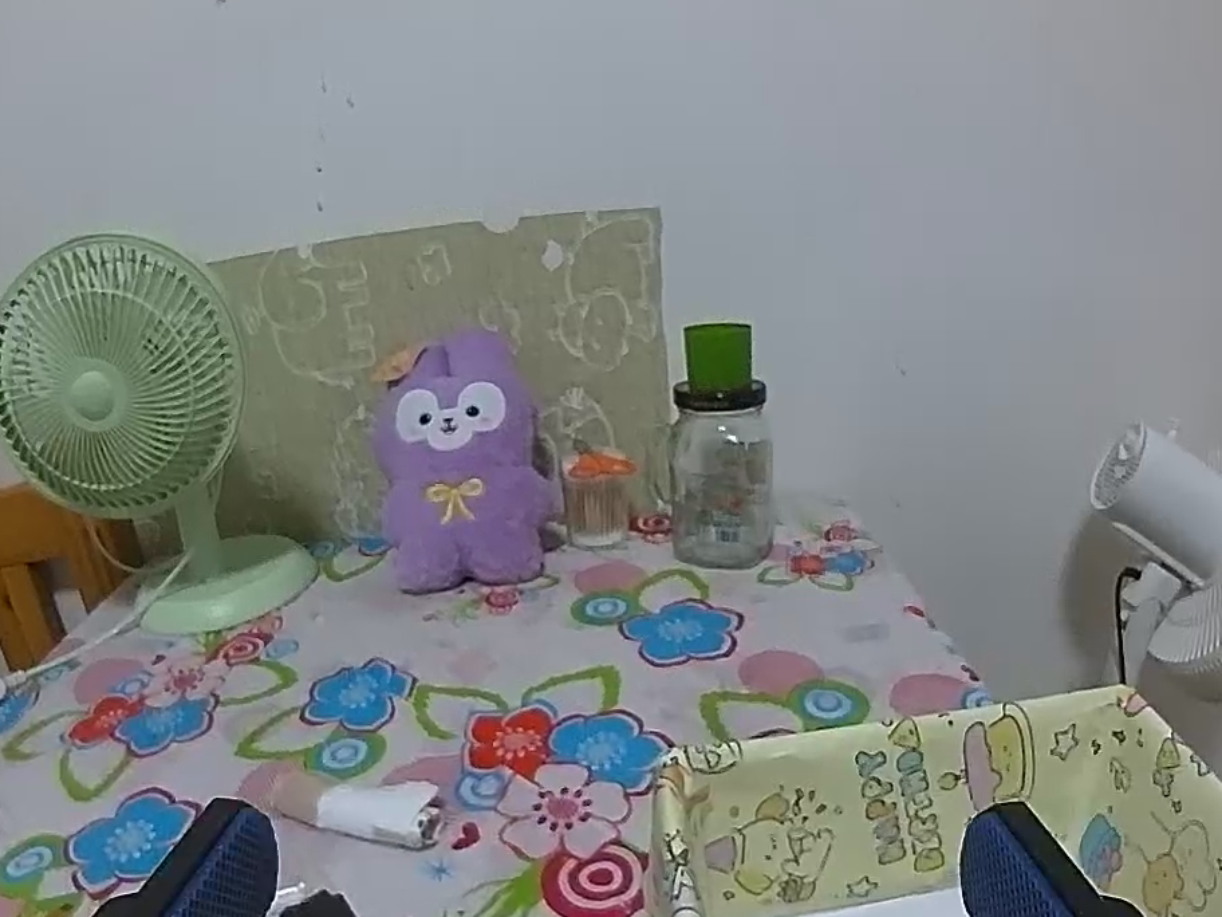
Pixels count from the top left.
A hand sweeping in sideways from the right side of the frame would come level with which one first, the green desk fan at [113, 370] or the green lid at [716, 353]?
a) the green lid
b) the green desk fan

a)

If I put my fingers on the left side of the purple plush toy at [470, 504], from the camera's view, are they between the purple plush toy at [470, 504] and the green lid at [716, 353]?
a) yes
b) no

b)

